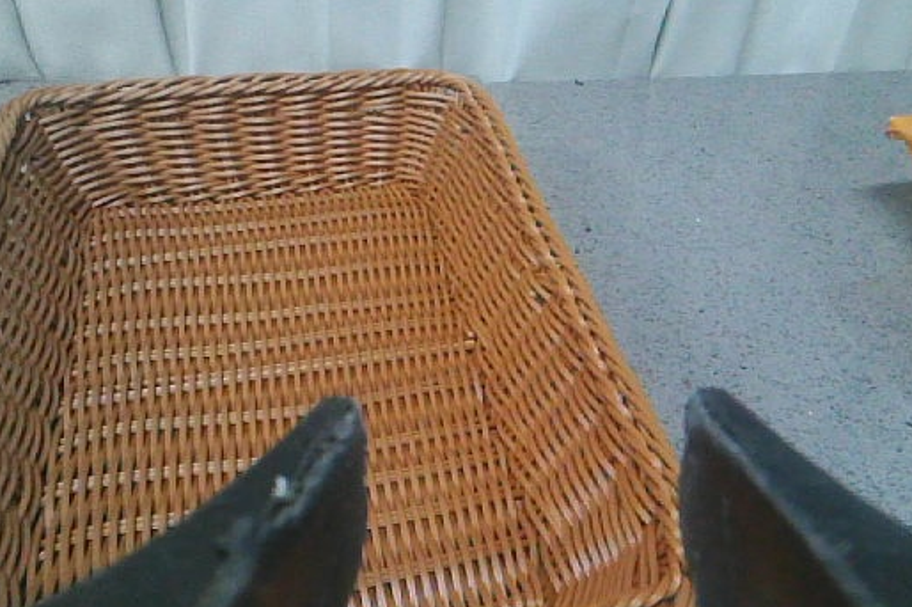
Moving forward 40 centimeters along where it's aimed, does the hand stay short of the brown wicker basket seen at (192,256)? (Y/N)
N
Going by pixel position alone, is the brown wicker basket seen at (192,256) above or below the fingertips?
above
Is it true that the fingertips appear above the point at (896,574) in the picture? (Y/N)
Y
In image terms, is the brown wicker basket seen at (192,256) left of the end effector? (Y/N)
Y
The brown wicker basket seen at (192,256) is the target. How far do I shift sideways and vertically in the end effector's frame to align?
15.3 centimeters to the left, then 8.0 centimeters down
